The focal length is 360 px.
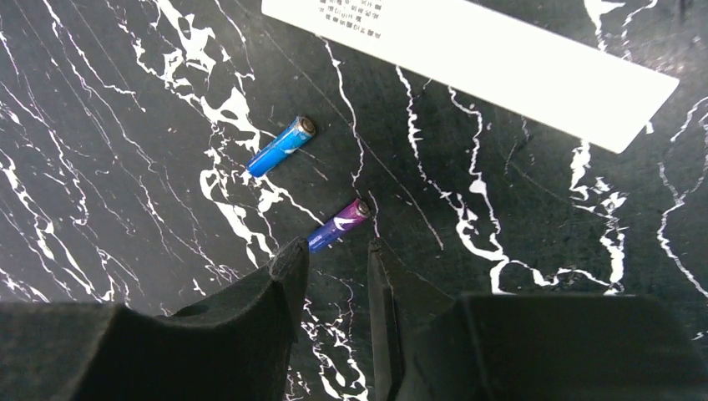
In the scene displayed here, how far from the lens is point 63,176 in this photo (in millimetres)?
252

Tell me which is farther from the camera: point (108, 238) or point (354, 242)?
point (108, 238)

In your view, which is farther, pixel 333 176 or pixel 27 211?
pixel 27 211

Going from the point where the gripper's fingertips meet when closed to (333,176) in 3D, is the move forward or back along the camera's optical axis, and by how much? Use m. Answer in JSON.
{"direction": "forward", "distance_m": 0.033}

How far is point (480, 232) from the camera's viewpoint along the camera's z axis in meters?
0.17

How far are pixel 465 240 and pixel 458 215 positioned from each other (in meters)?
0.01

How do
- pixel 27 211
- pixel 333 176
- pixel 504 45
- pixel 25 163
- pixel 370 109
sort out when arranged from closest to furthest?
pixel 504 45
pixel 370 109
pixel 333 176
pixel 25 163
pixel 27 211

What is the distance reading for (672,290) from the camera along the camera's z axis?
158 millimetres

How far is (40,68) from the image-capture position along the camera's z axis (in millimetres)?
208

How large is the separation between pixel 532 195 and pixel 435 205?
0.139ft

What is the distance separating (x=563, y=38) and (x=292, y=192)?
5.42 inches

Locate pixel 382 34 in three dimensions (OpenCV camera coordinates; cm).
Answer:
(1.1, -6.6, 14.0)

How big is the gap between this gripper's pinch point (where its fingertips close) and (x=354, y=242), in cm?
5.2

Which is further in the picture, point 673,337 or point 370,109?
point 370,109

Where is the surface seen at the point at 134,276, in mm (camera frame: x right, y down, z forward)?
(-177, 59, 289)

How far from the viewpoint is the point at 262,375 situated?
80 mm

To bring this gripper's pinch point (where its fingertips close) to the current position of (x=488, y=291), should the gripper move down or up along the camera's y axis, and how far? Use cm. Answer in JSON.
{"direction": "down", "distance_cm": 2.8}

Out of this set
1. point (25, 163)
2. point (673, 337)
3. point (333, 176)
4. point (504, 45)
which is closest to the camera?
point (673, 337)

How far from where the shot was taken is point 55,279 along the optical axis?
0.34 metres

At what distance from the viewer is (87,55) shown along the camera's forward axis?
0.19m

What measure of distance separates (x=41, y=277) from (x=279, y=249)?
0.937ft

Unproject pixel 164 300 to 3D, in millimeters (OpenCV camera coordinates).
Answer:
(-156, 78, 293)

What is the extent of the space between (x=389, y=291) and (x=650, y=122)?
118mm

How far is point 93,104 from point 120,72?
34mm

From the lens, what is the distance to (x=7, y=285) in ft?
1.23

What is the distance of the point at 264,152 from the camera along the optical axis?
0.18 metres

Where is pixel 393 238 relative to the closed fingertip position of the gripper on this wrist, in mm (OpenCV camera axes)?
(28, 0, 41)
